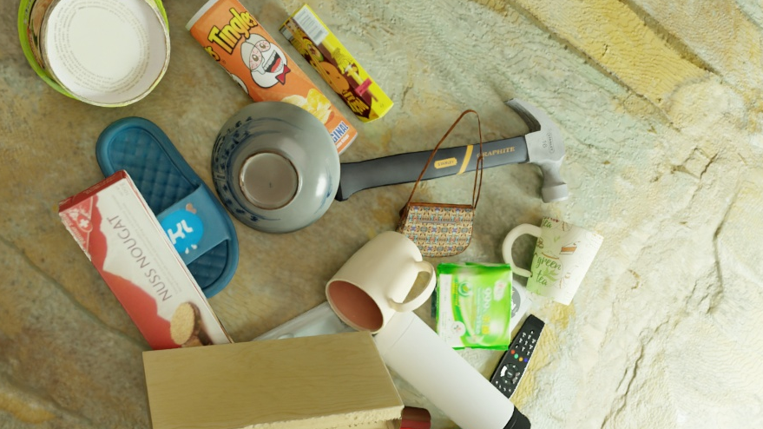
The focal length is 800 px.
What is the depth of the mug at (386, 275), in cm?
92.2
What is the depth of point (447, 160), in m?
0.972
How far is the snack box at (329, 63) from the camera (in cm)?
91.4
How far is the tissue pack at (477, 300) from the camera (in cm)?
99.5
